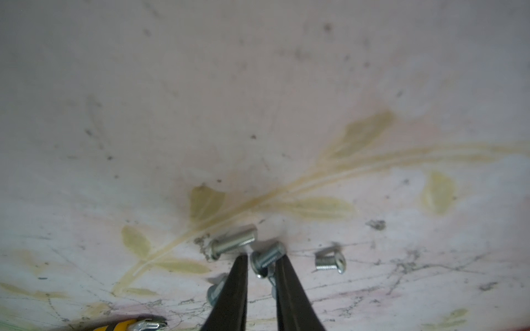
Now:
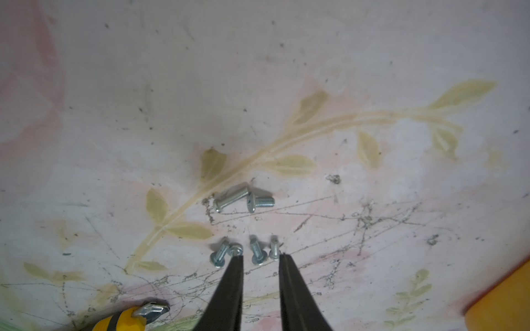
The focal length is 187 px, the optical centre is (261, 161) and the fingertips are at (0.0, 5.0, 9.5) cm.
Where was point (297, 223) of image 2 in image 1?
[317, 264]
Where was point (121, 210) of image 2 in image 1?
[94, 244]
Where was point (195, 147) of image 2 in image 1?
[178, 183]
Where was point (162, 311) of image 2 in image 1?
[158, 327]
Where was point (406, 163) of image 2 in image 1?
[489, 210]
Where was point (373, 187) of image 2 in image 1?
[429, 234]
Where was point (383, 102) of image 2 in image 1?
[487, 131]
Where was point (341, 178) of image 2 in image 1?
[387, 224]
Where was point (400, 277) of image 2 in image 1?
[432, 313]
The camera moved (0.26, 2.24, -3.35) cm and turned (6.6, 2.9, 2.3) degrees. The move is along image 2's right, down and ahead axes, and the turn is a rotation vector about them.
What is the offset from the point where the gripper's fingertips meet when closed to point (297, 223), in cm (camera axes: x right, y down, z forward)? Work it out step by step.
In image 1: (317, 264)
Lens distortion: small
Corrected for the turn = (317, 264) rotated by (-6.6, -2.9, -2.3) degrees = (315, 290)
Parallax in y = 290 - 223 = 67 px
Pixels from centre = 290 - 161 = 129 px
Depth = (focal length * move down - pixels from centre * move ahead) / parallax = (187 * 2.24 - 129 * (-3.35)) / 67 = (418.88 - (-432.15)) / 67 = 851.03 / 67 = 12.7 cm
Right of the camera: about 2.4 cm
Down from the camera: about 3.9 cm
From the fingertips = (right, down, depth) - fingertips = (2.4, 3.9, 12.7) - (0.0, 5.0, 9.5) = (2.4, -1.1, 3.2) cm
Between the fingers? no
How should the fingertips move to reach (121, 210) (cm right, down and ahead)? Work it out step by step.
In image 1: (94, 244)
Lens distortion: small
Corrected for the turn = (94, 244) rotated by (-6.6, -2.9, -2.3) degrees = (69, 284)
Parallax in y = 284 - 210 = 74 px
Pixels from centre = 284 - 161 = 123 px
Depth = (focal length * move down - pixels from centre * move ahead) / parallax = (187 * 2.24 - 123 * (-3.35)) / 74 = (418.88 - (-412.05)) / 74 = 830.93 / 74 = 11.2 cm
Right of the camera: about -8.4 cm
Down from the camera: about 2.7 cm
From the fingertips = (right, down, depth) - fingertips = (-8.4, 2.7, 11.2) - (0.0, 5.0, 9.5) = (-8.4, -2.3, 1.7) cm
Between the fingers? no
